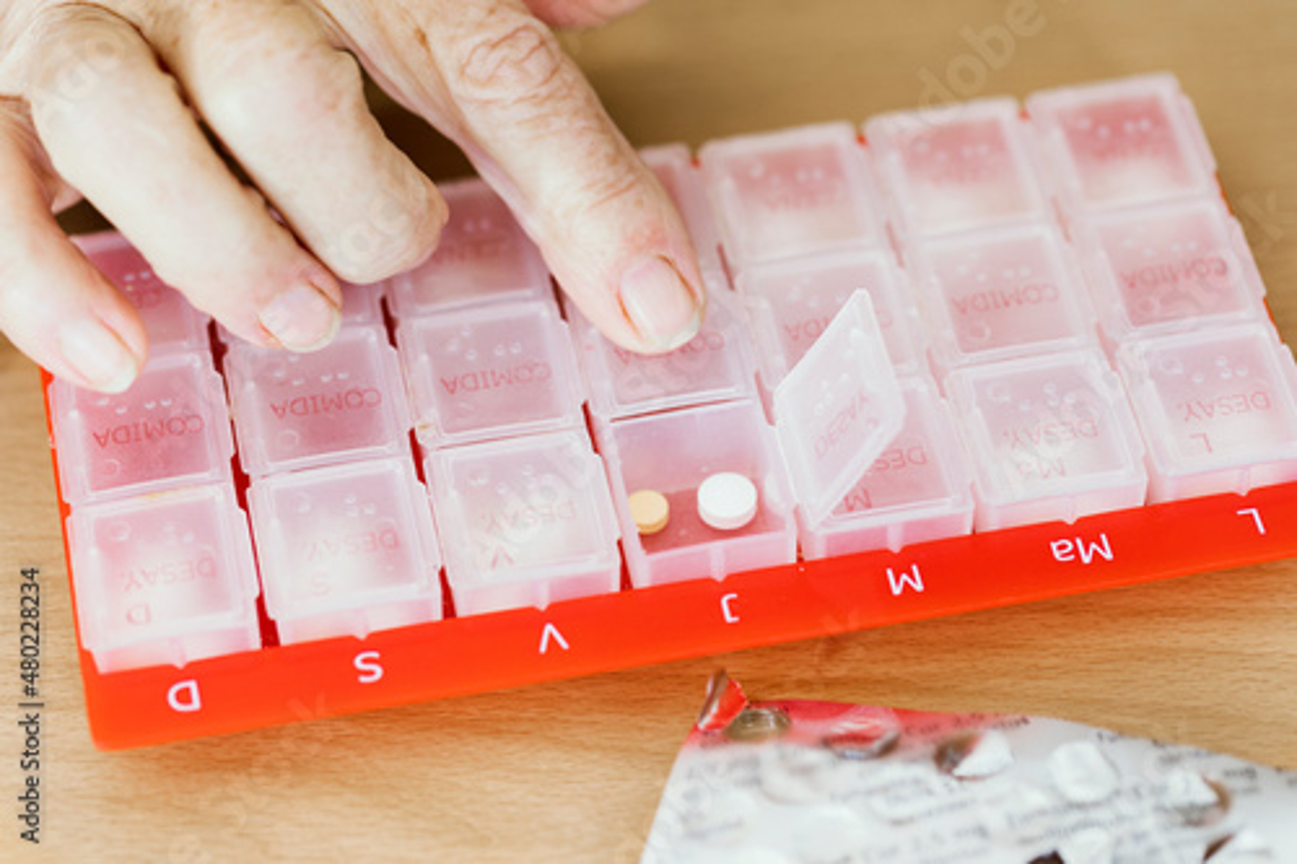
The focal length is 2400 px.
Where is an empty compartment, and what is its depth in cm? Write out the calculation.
Location: (1049, 439)
Opposite edges: (948, 387), (1145, 486)
Span in pixels = √((1145 − 948)² + (486 − 387)²) = 220 px
True span ≈ 3.0 cm
Distance = focal length × true span ÷ span in pixels = 2400 × 3.0 ÷ 220 = 32.7 cm
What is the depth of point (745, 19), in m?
0.384
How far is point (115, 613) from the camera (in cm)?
31.3
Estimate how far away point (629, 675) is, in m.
0.322
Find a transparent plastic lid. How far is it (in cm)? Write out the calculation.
Location: (839, 408)
Opposite edges: (810, 520), (867, 294)
Span in pixels = √((867 − 810)² + (520 − 294)²) = 233 px
True span ≈ 3.1 cm
Distance = focal length × true span ÷ span in pixels = 2400 × 3.1 ÷ 233 = 31.9 cm
